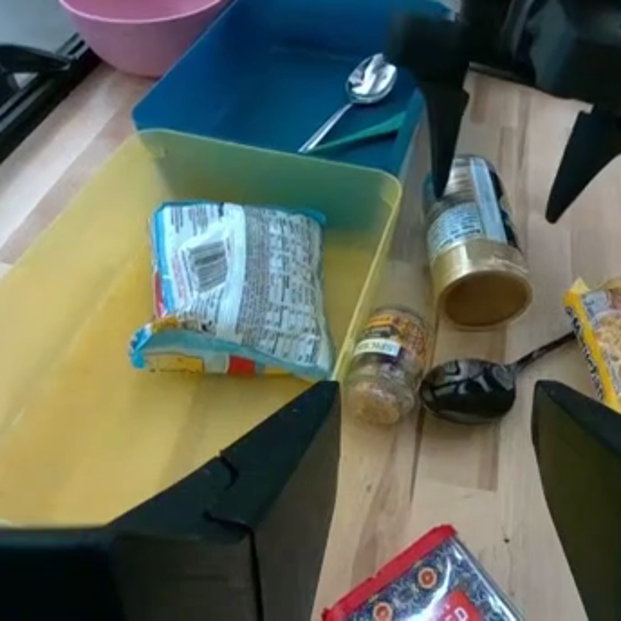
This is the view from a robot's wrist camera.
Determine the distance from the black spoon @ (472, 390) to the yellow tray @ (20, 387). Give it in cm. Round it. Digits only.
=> 25
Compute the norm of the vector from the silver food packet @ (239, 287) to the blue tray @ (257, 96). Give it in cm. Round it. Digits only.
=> 29
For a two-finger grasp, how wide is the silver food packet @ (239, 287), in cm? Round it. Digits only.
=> 9
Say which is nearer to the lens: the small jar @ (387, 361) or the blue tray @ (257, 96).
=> small jar
